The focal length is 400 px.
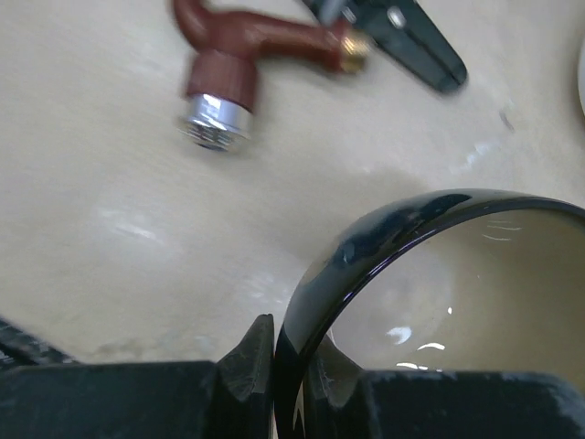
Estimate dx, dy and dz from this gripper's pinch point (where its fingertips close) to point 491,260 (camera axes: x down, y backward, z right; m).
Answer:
(-0.023, -0.001, 0.075)

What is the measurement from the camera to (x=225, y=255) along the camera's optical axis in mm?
237

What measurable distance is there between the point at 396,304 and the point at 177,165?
14.3cm

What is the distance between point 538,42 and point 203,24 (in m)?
0.177

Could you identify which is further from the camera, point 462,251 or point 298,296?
point 462,251

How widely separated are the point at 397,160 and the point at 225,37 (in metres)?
0.111

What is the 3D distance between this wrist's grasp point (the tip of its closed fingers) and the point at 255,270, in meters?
0.094

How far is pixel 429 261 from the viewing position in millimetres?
171

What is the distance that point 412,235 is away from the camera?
0.316ft

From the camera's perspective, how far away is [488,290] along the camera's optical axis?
0.157 meters

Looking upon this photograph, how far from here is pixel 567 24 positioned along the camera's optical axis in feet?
0.683

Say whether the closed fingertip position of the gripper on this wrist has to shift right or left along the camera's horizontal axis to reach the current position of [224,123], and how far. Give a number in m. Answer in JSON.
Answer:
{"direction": "left", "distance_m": 0.032}

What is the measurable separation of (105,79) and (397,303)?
199mm

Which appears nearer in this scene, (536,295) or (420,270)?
(536,295)

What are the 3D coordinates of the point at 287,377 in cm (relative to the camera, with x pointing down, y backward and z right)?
(3.8, -9.5, -0.1)

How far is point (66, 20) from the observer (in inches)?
8.76

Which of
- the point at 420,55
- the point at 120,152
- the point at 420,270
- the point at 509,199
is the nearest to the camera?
the point at 509,199

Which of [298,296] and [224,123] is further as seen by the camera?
[224,123]

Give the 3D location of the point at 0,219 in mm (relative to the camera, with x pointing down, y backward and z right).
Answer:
(0, -242, -179)

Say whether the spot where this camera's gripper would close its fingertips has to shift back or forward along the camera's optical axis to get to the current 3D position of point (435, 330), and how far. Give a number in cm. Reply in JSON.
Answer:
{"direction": "forward", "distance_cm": 3.2}

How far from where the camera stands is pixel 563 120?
21.5 centimetres

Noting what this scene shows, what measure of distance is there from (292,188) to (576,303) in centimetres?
14.4

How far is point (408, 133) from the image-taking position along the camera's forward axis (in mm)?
221

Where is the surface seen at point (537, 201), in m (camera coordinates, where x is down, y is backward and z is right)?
(-0.005, -0.105, 0.066)

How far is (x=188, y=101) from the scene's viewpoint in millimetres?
195

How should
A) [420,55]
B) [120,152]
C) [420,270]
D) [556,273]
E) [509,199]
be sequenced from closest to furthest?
[509,199], [556,273], [420,270], [420,55], [120,152]

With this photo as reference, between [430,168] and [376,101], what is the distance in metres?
0.048
